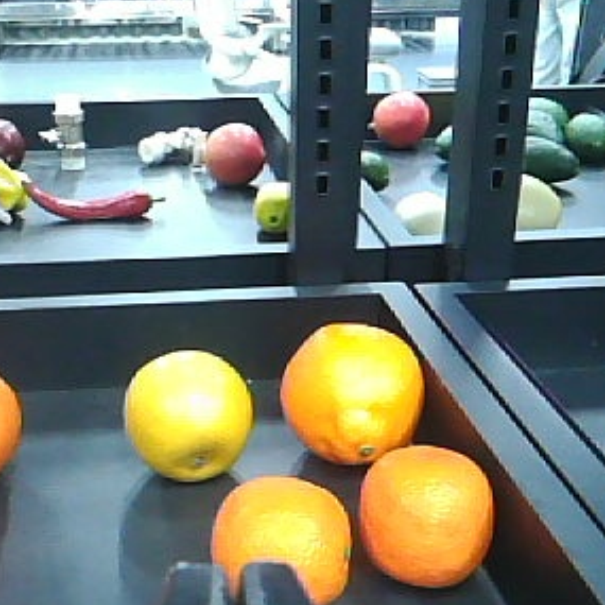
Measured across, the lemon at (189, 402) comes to 3.1 inches.
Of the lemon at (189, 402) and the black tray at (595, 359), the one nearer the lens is the lemon.
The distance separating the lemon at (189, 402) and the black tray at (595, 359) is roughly 14.2 inches.
